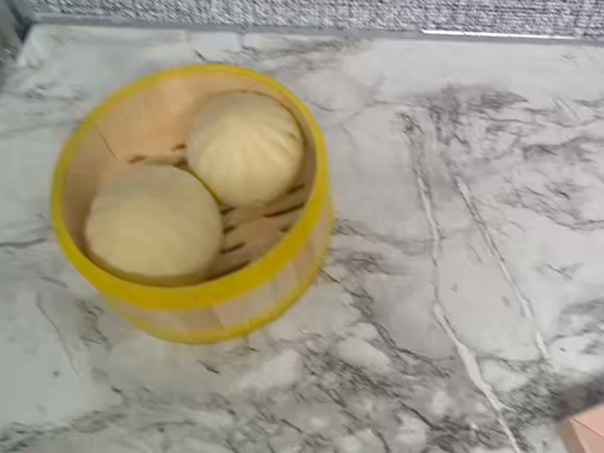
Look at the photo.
the surface at <85, 271> further than 28 inches from cam
Return a boolean.
=> false
the camera and the surface at <358, 133> less than 37 inches apart? Return a boolean.
=> true
the depth at the surface at <97, 217>?
=> The surface at <97, 217> sits about 11.6 inches away.
Now find how far the surface at <390, 2> is from the surface at <85, 271>.
=> ~13.1 inches
Which is closest to the camera between the surface at <435, 329> and the surface at <390, 2>?
=> The surface at <435, 329> is closer to the camera.
How far from the camera would you say the surface at <216, 213> is?
=> Somewhere near 12.3 inches.
Next, the distance between the surface at <358, 133> and the surface at <435, 329>.
=> 6.0 inches or so.
